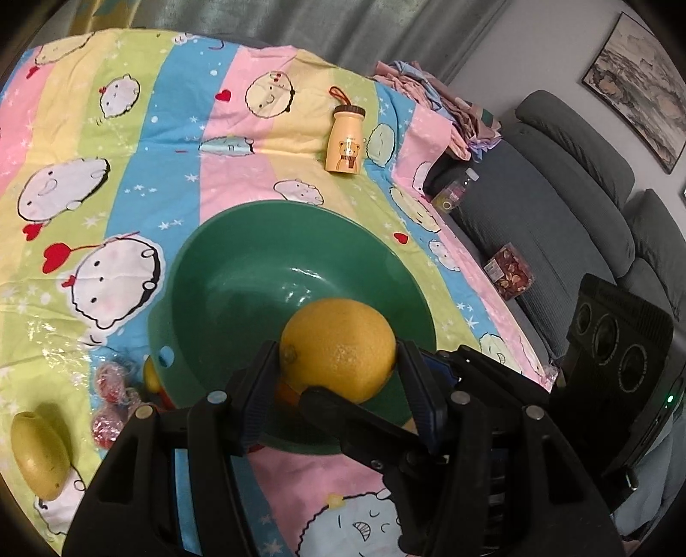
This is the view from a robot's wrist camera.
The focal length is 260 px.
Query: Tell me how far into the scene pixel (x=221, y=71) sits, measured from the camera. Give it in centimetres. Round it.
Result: 31 centimetres
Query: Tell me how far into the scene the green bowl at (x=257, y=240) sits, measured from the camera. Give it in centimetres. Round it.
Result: 23 centimetres
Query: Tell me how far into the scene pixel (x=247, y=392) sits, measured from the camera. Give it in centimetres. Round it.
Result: 8 centimetres
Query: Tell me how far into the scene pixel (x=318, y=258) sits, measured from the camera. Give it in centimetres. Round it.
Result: 27 centimetres
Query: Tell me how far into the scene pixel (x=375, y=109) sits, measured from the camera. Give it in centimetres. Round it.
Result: 51 centimetres
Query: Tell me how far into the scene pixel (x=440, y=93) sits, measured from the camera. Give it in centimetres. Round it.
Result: 62 centimetres
